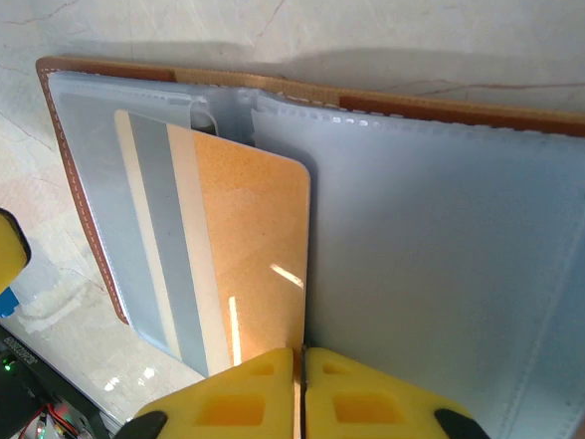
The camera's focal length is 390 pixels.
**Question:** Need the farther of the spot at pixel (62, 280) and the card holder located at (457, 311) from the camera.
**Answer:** Of the spot at pixel (62, 280) and the card holder located at (457, 311), the one farther from the camera is the spot at pixel (62, 280).

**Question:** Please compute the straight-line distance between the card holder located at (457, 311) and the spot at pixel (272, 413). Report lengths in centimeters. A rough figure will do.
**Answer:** The direct distance between the card holder located at (457, 311) and the spot at pixel (272, 413) works out to 3 cm.

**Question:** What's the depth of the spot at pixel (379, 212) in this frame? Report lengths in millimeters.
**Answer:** Measured from the camera, the spot at pixel (379, 212) is 61 mm away.

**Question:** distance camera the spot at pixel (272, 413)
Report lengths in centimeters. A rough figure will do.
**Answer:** From the lens, the spot at pixel (272, 413) is about 6 cm away.

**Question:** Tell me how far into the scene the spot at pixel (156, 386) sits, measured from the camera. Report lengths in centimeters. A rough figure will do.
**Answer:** The spot at pixel (156, 386) has a depth from the camera of 20 cm.

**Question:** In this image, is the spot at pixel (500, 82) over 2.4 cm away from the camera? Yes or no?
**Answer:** yes

